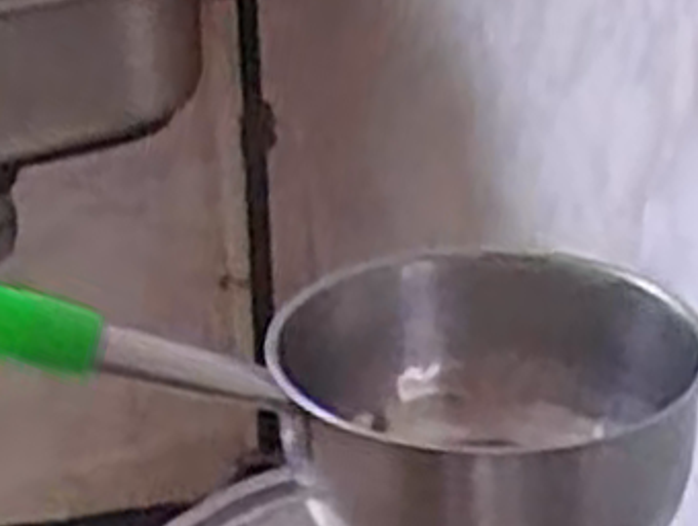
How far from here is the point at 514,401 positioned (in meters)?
0.724

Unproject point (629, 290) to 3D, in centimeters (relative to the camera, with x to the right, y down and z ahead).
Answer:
(12.5, 1.2, 70.1)

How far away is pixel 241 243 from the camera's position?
1.653 metres

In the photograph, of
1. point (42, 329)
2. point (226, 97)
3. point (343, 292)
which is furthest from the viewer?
point (226, 97)

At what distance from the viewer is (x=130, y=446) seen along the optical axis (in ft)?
5.742

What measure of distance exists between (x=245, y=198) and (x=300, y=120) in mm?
111

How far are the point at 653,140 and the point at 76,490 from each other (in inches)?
38.44

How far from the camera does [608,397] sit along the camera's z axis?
703mm

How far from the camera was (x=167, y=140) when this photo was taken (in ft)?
5.266

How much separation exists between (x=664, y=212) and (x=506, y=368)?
24.5 centimetres

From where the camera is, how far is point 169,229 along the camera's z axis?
1.650 meters

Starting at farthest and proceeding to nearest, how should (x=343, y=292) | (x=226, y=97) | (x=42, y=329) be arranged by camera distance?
(x=226, y=97) → (x=343, y=292) → (x=42, y=329)

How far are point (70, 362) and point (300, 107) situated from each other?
101.5 centimetres

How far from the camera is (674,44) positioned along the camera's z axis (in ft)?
2.889

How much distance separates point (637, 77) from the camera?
93.8 centimetres

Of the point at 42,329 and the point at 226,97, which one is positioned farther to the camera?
the point at 226,97

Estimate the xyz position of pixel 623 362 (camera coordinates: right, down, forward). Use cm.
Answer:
(12.2, 4.4, 70.3)

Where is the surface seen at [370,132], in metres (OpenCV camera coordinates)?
(0.021, -0.130, 1.542)

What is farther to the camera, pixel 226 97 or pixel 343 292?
pixel 226 97

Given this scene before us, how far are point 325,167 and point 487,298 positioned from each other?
0.852 metres

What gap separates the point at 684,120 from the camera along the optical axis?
91.7 centimetres

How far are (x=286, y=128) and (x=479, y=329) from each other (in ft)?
2.864

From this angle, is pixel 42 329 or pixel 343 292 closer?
pixel 42 329
